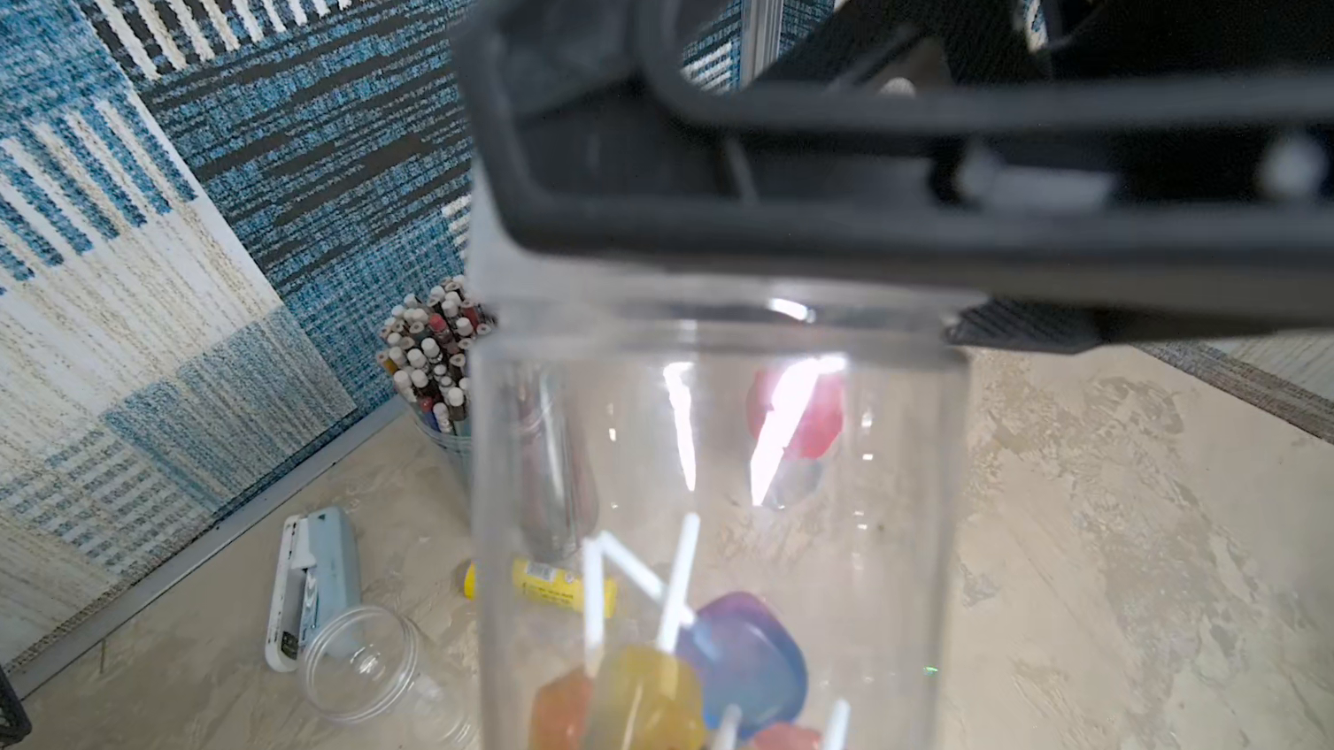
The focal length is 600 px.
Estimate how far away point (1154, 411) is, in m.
0.522
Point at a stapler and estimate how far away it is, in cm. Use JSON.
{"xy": [318, 586], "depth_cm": 39.4}
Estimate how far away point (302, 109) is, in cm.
39.2
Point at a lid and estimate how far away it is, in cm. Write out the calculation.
Position in the image: (359, 656)
Edge pixels: (322, 626), (396, 700)
Size in the image = √((396 − 322)² + (700 − 626)²) = 105 px
Real size ≈ 5.1 cm
Depth = focal length × real size / size in the image = 600 × 5.1 / 105 = 29.1 cm
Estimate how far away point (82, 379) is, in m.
0.361
